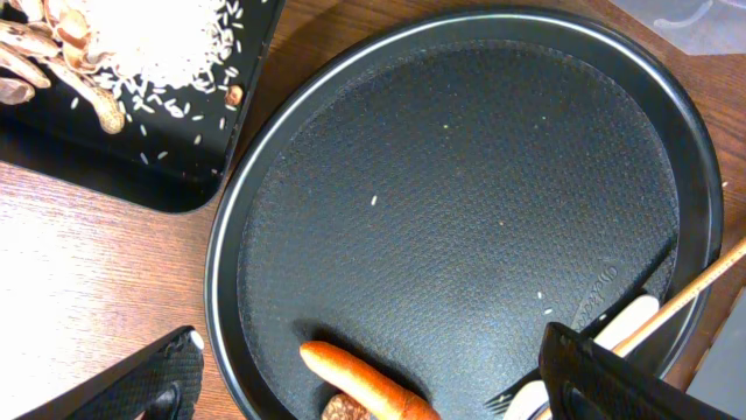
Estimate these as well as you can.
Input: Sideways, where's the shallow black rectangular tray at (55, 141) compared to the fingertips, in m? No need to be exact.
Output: Left: 0.17 m.
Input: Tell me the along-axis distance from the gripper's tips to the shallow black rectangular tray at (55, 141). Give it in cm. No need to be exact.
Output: 13 cm.
